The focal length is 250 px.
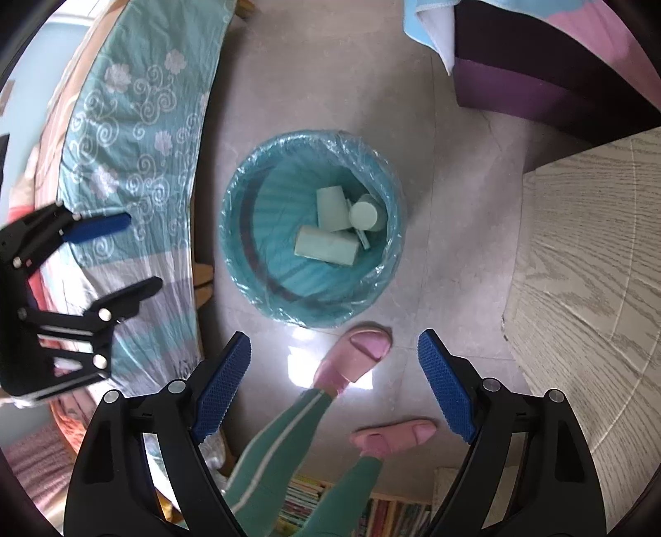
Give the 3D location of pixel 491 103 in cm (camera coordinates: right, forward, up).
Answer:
(30.5, 34.2, 32.0)

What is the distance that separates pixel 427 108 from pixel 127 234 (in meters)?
0.668

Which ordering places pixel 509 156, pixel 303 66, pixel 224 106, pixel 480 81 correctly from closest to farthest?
pixel 480 81, pixel 509 156, pixel 303 66, pixel 224 106

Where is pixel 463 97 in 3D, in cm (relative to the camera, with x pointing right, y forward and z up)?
(24.6, 35.4, 32.6)

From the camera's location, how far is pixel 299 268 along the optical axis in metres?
0.435

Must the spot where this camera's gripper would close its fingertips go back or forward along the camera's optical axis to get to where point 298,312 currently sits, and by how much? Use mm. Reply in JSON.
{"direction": "forward", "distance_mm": 195}

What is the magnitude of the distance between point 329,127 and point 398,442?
830mm

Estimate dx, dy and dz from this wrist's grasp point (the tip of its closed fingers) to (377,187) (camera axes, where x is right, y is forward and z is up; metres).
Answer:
(0.045, 0.130, 0.124)

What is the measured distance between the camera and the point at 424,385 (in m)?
0.568

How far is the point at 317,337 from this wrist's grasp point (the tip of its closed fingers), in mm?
525

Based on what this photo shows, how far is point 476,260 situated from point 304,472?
1041 mm

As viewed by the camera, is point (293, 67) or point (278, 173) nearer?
point (278, 173)

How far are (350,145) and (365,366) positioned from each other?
48.1 centimetres

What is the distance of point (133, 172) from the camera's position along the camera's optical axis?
13.97 inches

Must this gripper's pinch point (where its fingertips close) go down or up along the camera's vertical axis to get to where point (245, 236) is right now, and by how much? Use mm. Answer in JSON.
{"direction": "up", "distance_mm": 87}

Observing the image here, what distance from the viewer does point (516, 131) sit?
14.82 inches

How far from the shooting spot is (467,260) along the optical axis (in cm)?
47.9

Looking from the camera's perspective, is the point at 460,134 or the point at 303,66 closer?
the point at 460,134

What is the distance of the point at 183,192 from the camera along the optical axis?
1.647ft

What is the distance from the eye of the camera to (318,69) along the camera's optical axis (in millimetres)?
481

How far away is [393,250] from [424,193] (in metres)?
0.283

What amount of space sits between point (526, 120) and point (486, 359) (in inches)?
22.14

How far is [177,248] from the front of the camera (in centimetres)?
51.4

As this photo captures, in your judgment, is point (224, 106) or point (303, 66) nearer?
point (303, 66)

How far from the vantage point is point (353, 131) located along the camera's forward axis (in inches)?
19.54

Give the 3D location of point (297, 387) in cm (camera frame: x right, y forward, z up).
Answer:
(-11.0, 69.9, -35.7)

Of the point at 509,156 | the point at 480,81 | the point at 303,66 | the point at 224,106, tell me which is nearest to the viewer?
the point at 480,81
